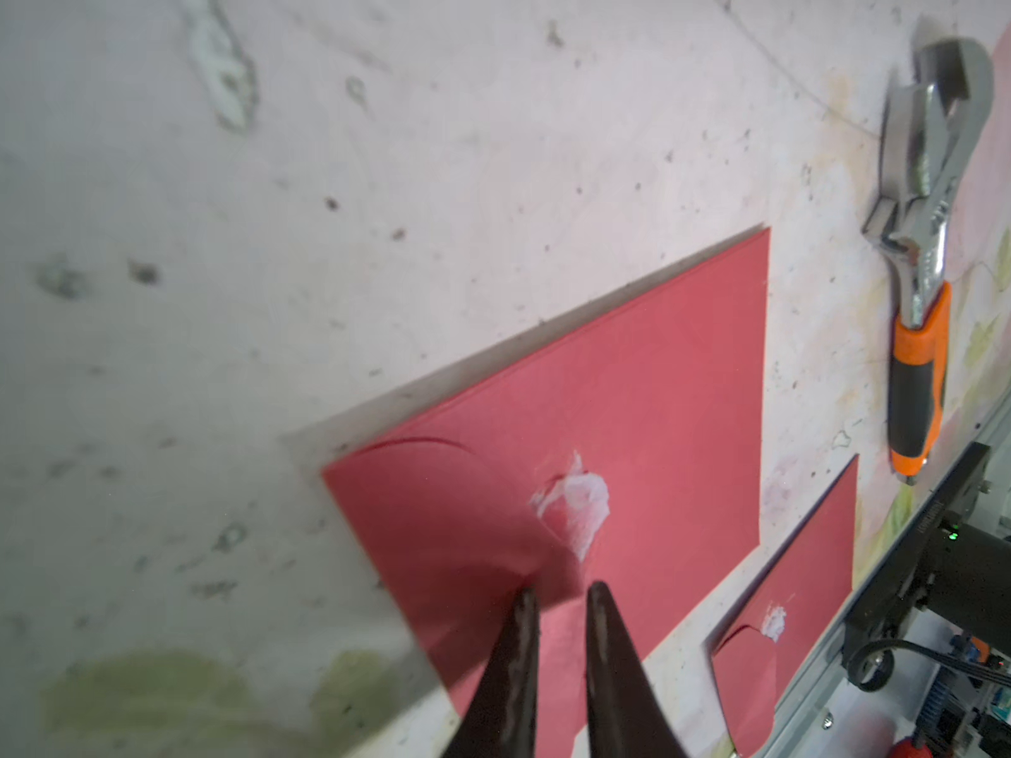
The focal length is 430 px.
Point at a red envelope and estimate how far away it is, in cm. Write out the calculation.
Position in the image: (805, 588)
Edge pixels: (726, 722), (856, 486)
Span in the image = √((856 − 726)² + (722 − 486)²) = 269 px
Actual span ≈ 11.7 cm
Distance = focal length × actual span / span in the image = 430 × 11.7 / 269 = 18.7 cm
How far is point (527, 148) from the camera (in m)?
0.069
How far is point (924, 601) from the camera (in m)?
0.289
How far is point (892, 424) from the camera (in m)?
0.203
